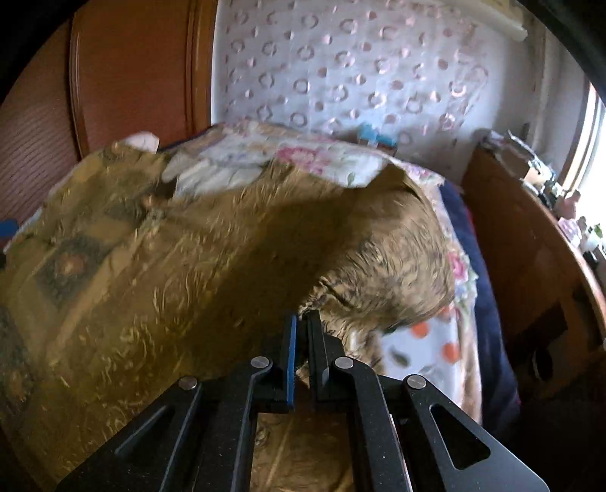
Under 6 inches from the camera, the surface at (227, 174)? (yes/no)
No.
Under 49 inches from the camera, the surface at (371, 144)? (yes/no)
No.
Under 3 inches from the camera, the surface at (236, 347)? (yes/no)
No.
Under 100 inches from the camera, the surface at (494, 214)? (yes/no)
Yes.
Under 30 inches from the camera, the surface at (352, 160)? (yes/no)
No.
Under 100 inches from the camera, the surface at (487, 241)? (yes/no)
Yes.
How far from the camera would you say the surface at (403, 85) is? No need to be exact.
Approx. 53 inches.
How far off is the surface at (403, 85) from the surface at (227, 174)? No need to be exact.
Approx. 72 inches.
